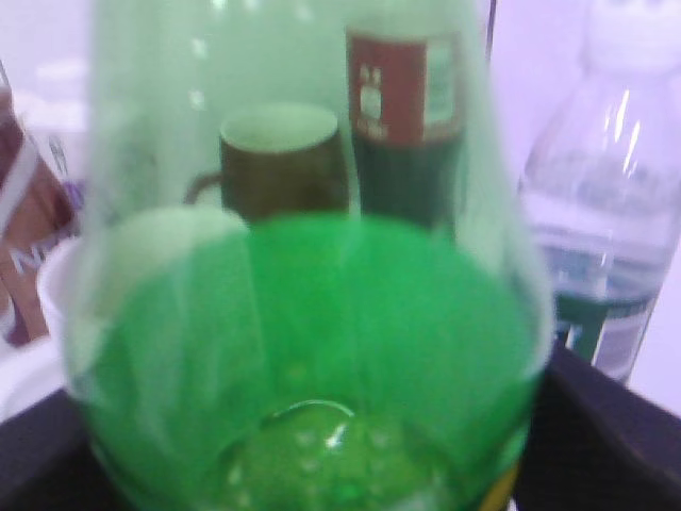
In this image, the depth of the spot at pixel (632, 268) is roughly 17.0 centimetres.
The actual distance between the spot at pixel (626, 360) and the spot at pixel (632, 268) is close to 4.2 centimetres.
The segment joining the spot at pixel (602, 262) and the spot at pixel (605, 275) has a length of 0.4 centimetres.
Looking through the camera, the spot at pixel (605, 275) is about 17.3 centimetres away.
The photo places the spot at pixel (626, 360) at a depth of 19.2 centimetres.
